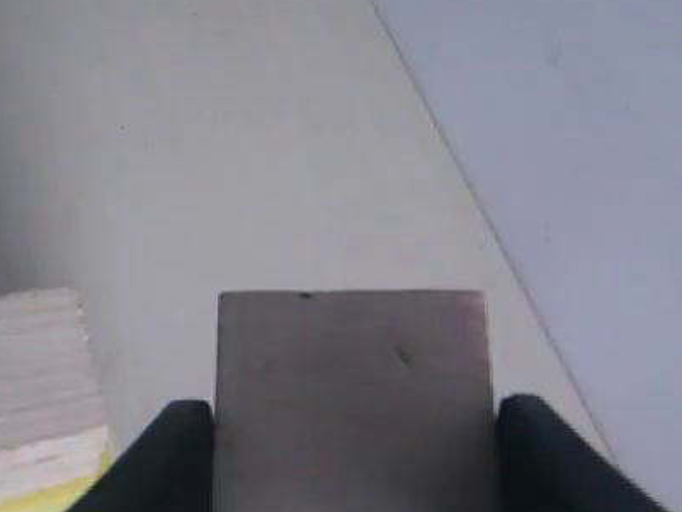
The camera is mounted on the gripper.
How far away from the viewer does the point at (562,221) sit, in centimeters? 52.0 cm.
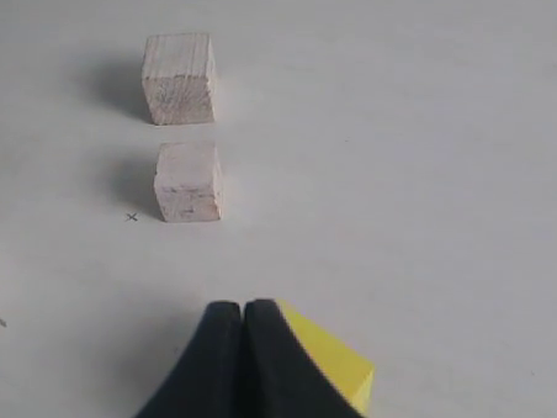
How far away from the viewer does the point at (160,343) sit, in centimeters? 36.7 cm.
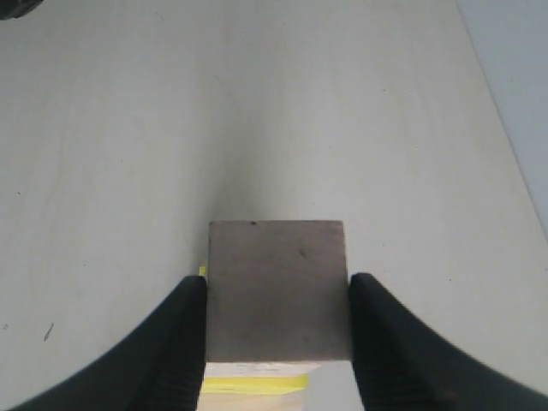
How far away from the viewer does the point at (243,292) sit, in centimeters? 11.3 cm.
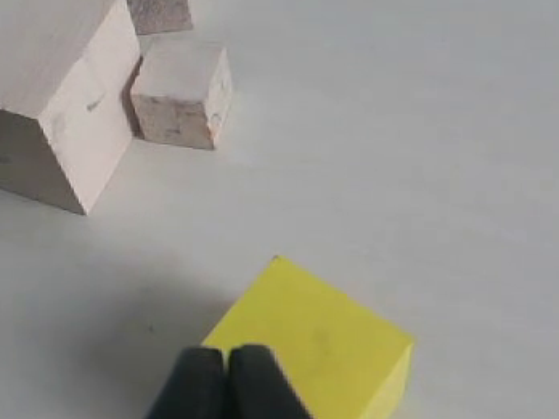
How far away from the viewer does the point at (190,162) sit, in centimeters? 40.4 cm.
